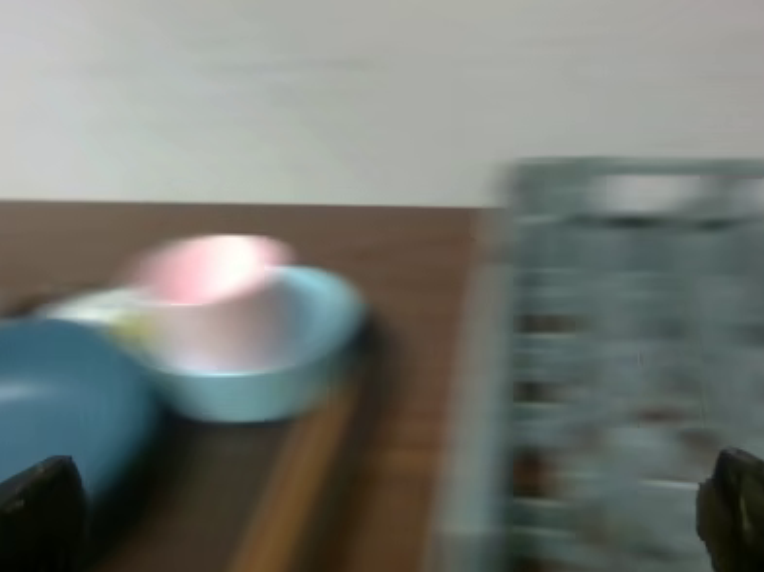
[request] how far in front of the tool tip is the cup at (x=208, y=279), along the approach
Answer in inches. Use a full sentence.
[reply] The along-axis distance from the fingertips to the cup at (x=208, y=279) works out to 10.5 inches.
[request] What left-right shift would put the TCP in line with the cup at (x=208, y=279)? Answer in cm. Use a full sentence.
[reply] To be in line with the cup at (x=208, y=279), the fingertips should slide 10.5 centimetres left.
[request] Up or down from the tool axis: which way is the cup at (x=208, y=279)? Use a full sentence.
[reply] In gripper coordinates, the vertical direction toward the cup at (x=208, y=279) is down.
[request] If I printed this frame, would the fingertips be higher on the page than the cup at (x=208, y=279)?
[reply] No.
